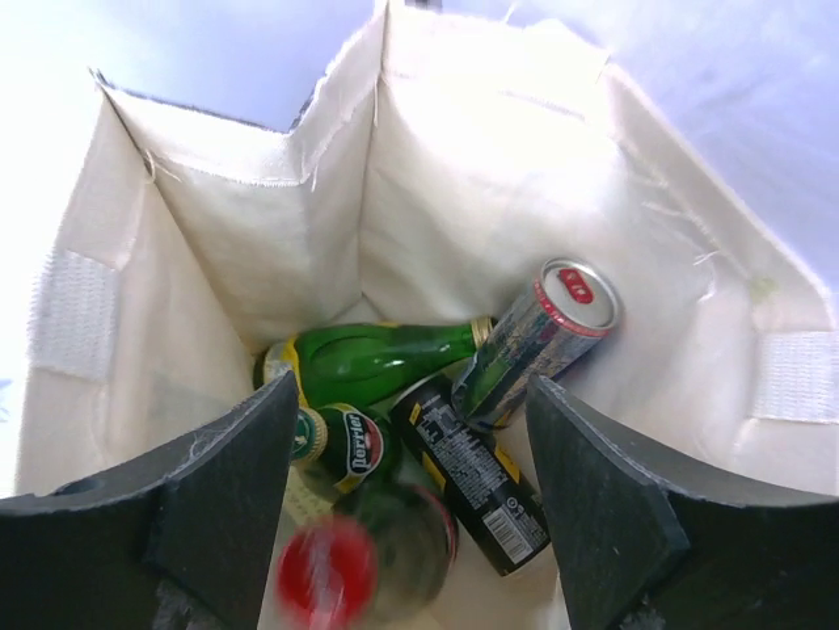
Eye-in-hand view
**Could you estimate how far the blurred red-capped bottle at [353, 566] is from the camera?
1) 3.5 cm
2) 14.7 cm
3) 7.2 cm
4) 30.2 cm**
2)

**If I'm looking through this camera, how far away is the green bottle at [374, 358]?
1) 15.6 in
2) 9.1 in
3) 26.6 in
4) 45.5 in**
1)

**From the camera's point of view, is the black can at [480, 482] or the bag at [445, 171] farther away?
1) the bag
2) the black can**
2)

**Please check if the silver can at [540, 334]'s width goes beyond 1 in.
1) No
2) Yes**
2)

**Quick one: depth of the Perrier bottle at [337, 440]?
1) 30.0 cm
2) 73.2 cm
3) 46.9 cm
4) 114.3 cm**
1)

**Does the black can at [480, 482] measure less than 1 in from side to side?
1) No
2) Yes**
1)

